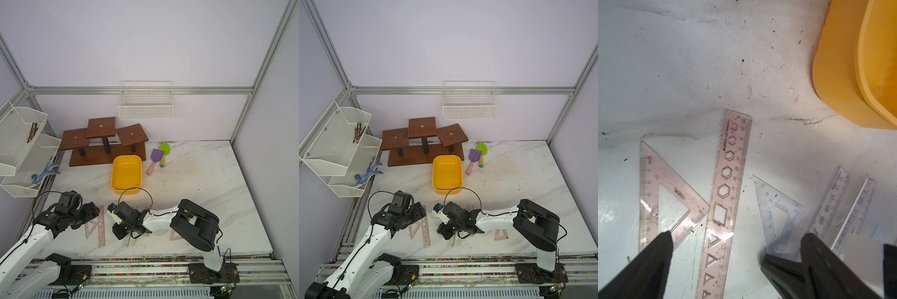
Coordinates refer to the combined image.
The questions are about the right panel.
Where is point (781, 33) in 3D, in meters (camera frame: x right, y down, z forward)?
(0.037, -0.120, 0.185)

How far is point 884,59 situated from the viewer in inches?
10.55

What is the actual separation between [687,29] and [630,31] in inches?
1.76

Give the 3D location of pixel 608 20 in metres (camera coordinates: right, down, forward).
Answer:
(-0.104, -0.090, 0.119)

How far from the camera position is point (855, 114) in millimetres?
204

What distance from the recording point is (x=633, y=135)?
0.13 m

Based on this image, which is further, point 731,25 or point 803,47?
point 803,47

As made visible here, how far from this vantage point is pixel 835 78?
0.572 ft

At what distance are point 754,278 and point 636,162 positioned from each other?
0.582 feet

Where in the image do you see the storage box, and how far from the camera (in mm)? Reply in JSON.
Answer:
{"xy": [835, 77], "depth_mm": 174}

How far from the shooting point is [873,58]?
257 mm

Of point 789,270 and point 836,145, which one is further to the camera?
point 836,145

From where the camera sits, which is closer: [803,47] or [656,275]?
[656,275]

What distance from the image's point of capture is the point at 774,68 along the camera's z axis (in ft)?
0.61

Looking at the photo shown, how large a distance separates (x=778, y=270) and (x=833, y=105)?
19.0 centimetres

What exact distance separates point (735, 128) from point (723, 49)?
7.1cm

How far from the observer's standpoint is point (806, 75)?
0.21m

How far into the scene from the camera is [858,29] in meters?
0.15

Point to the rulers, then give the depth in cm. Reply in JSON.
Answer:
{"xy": [728, 181], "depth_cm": 17.3}
